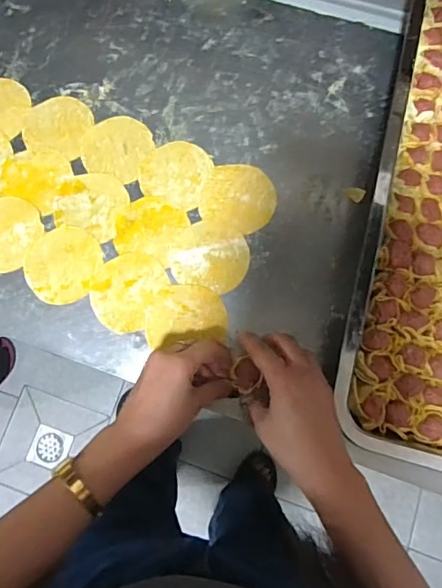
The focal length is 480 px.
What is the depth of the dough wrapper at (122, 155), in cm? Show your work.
Edge pixels: (130, 117), (97, 173)
Real size ≈ 7.5 cm
Apparent size = sqrt((130 - 97)^2 + (173 - 117)^2) = 65 px
Distance from the camera = focal length * real size / apparent size = 480 * 7.5 / 65 = 55.4 cm
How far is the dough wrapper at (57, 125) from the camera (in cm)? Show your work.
Edge pixels: (25, 117), (88, 134)
Real size ≈ 7.5 cm
Apparent size = sqrt((88 - 25)^2 + (134 - 117)^2) = 65 px
Distance from the camera = focal length * real size / apparent size = 480 * 7.5 / 65 = 55.4 cm
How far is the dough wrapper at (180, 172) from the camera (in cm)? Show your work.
Edge pixels: (142, 163), (203, 187)
Real size ≈ 7.4 cm
Apparent size = sqrt((203 - 142)^2 + (187 - 163)^2) = 66 px
Distance from the camera = focal length * real size / apparent size = 480 * 7.4 / 66 = 53.8 cm
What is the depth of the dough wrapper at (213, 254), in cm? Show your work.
Edge pixels: (170, 251), (245, 277)
Real size ≈ 8.5 cm
Apparent size = sqrt((245 - 170)^2 + (277 - 251)^2) = 79 px
Distance from the camera = focal length * real size / apparent size = 480 * 8.5 / 79 = 51.6 cm
